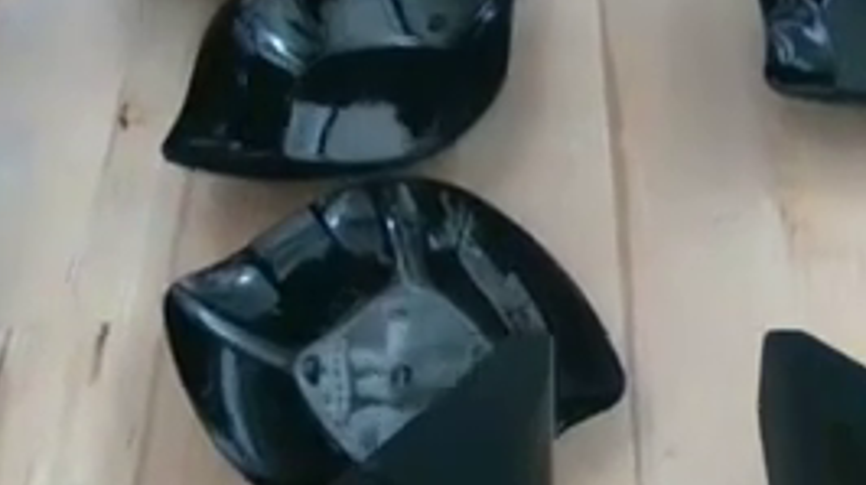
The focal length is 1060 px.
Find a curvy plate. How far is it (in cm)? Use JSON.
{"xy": [385, 333], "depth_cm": 24.9}
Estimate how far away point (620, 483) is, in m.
0.25
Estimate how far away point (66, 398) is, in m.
0.27
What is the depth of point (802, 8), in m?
0.29
